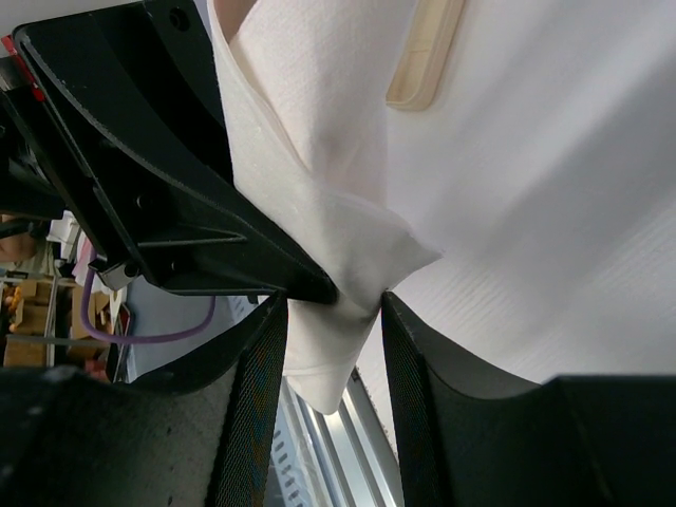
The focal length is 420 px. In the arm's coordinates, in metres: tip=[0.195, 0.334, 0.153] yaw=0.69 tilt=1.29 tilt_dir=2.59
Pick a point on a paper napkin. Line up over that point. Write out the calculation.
Paper napkin: pixel (318, 210)
Where the gripper would land: (331, 302)
Error right in the image ~ 0.033 m (measured parallel to the ground, though from here the point appears left of the landing spot)
Error up in the image ~ 0.017 m
Image right, in the arm's axes = (cos(yaw), sin(yaw)) = (cos(0.69), sin(0.69)) = (0.771, 0.637)
Image up, in the arm's axes = (-sin(yaw), cos(yaw)) = (-0.637, 0.771)
Move = error right * image right + error up * image up = 0.033 * (0.771, 0.637) + 0.017 * (-0.637, 0.771) = (0.015, 0.034) m
Goal = tip + move = (0.195, 0.334) + (0.015, 0.034) = (0.210, 0.368) m
Length of the move = sqrt(0.015**2 + 0.034**2) = 0.037 m
Already lined up (within 0.02 m)? 0.037 >= 0.02, so no
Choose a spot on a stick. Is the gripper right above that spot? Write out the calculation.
Stick: pixel (423, 53)
Where the gripper would land: (331, 302)
Error right in the image ~ -0.031 m (measured parallel to the ground, though from here the point appears right of the landing spot)
Error up in the image ~ 0.193 m
Image right, in the arm's axes = (cos(yaw), sin(yaw)) = (cos(0.69), sin(0.69)) = (0.771, 0.637)
Image up, in the arm's axes = (-sin(yaw), cos(yaw)) = (-0.637, 0.771)
Move = error right * image right + error up * image up = -0.031 * (0.771, 0.637) + 0.193 * (-0.637, 0.771) = (-0.147, 0.129) m
Goal = tip + move = (0.195, 0.334) + (-0.147, 0.129) = (0.048, 0.463) m
Length of the move = sqrt((-0.147)**2 + 0.129**2) = 0.196 m
Lined up (within 0.02 m)? 0.196 >= 0.02, so no
